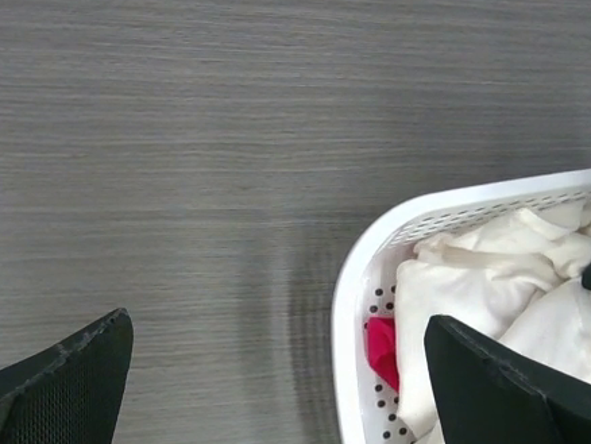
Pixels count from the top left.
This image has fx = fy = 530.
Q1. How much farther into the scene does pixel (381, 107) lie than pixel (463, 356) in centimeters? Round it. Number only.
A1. 27

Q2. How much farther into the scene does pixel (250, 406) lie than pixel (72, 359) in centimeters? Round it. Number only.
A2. 23

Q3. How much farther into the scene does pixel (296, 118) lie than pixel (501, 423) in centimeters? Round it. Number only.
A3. 28

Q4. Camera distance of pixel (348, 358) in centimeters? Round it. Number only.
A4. 27

